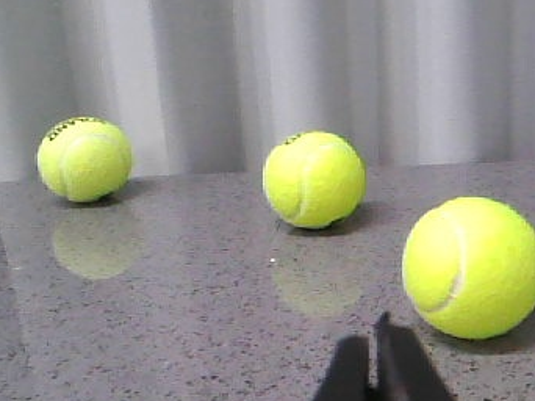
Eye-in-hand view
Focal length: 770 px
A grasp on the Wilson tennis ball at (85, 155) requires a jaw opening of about 6.9 centimeters.
